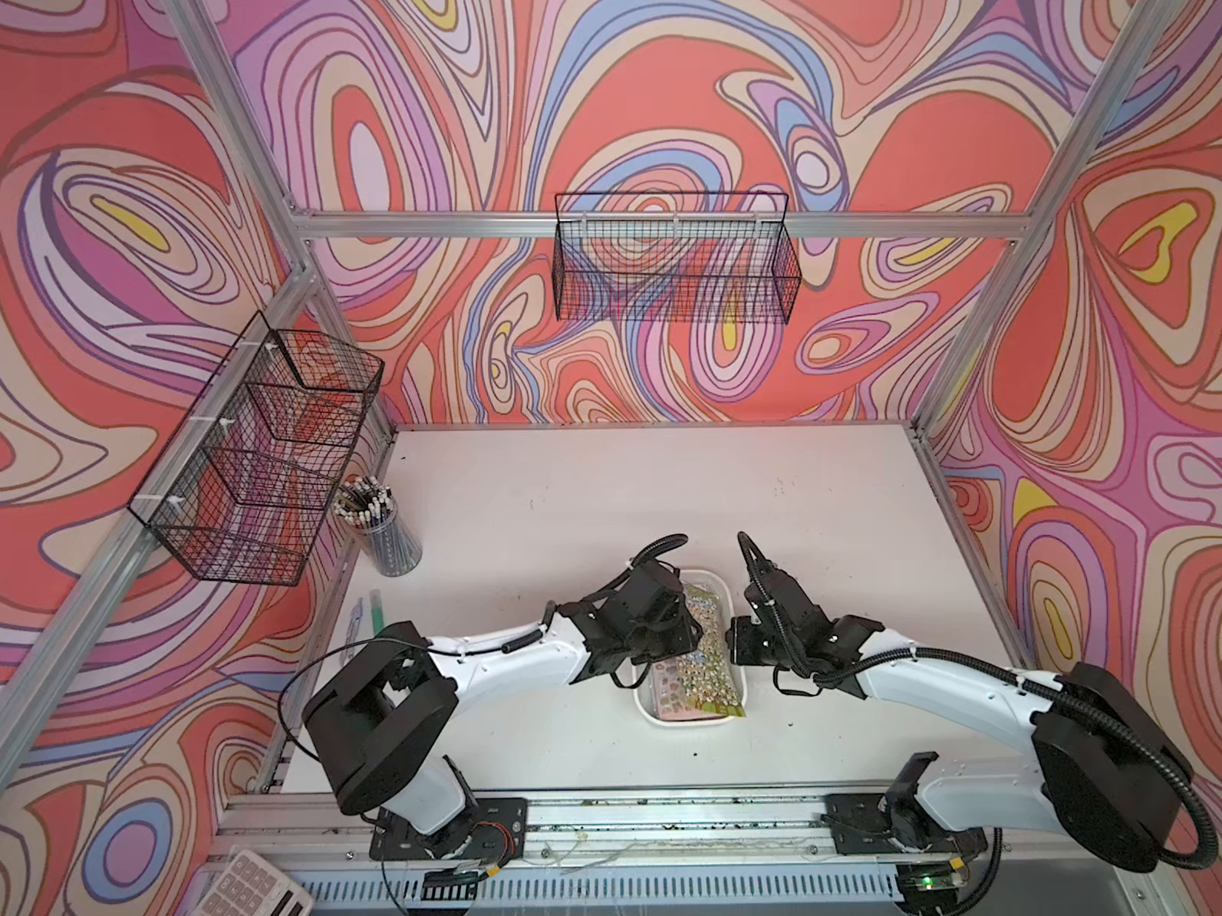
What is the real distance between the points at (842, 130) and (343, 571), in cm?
112.2
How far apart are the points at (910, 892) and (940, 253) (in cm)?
97.1
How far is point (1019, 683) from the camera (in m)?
0.482
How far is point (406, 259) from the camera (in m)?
0.973
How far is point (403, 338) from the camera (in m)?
1.092
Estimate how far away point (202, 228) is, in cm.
73.9
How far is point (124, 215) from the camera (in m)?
0.622
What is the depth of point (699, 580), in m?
0.941
